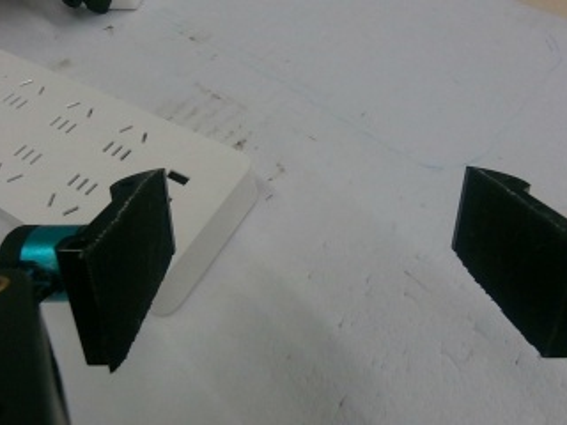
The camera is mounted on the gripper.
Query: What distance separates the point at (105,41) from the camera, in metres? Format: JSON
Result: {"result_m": 0.310}
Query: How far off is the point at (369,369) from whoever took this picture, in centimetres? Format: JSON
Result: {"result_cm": 16.7}
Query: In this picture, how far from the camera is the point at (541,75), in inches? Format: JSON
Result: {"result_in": 10.4}
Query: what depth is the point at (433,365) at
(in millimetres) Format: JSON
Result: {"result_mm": 166}
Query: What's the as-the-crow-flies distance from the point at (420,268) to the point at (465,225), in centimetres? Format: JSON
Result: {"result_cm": 9.1}
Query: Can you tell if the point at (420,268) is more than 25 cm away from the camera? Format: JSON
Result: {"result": false}
